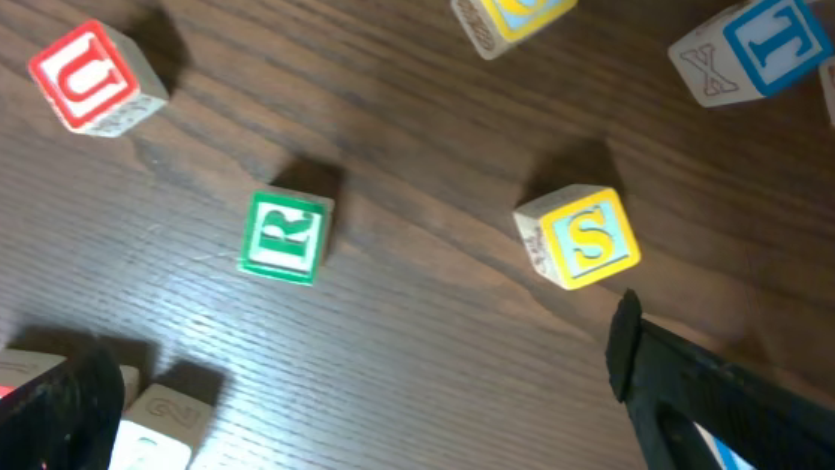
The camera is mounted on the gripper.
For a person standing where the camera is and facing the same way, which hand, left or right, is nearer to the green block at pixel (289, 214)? Left.
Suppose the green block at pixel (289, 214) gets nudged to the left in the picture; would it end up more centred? No.
